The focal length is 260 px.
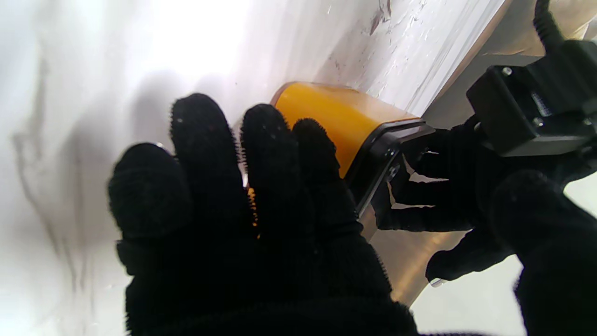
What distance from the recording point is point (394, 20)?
0.214 meters

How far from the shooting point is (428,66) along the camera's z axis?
364 mm

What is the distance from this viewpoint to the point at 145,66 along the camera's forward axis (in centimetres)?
9.4

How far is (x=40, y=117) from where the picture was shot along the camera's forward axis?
0.260ft

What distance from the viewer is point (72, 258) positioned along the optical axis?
113mm

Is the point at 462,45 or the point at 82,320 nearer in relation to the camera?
the point at 82,320

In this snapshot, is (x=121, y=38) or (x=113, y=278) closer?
(x=121, y=38)

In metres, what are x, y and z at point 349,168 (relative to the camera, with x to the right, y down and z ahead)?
(0.031, 0.000, 0.152)

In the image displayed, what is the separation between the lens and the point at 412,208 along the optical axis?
0.793 ft

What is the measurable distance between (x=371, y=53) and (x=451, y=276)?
18.7 centimetres

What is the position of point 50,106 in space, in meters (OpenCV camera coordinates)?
(-0.079, -0.020, 0.080)

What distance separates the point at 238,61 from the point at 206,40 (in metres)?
0.020

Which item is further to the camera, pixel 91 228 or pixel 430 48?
pixel 430 48

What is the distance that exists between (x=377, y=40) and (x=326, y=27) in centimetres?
7.8

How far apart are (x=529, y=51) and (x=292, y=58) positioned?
61.4 centimetres

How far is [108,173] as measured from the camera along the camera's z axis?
10.5 centimetres

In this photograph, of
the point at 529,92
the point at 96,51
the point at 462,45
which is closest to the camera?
the point at 96,51

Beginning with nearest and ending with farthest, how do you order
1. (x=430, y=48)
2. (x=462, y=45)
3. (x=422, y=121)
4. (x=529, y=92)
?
1. (x=529, y=92)
2. (x=422, y=121)
3. (x=430, y=48)
4. (x=462, y=45)

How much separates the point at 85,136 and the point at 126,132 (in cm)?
1.3

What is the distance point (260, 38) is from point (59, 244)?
128 millimetres

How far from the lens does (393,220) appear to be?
0.239 meters

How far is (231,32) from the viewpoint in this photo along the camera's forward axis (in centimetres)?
11.3

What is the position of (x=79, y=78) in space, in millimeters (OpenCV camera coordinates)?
(-71, -29, 81)
